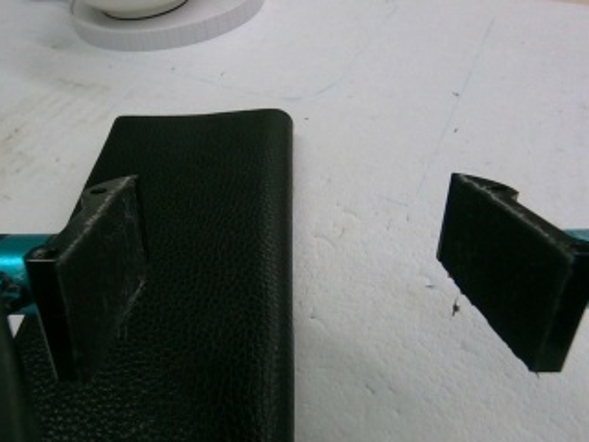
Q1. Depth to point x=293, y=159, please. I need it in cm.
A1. 21 cm

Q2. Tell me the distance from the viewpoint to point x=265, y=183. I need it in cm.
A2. 17 cm

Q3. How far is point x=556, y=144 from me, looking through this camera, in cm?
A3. 21 cm

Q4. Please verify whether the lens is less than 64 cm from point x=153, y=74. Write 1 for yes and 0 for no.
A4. 1

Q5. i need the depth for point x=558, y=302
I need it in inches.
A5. 3 in

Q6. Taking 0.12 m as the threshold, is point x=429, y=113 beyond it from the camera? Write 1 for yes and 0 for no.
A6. 1

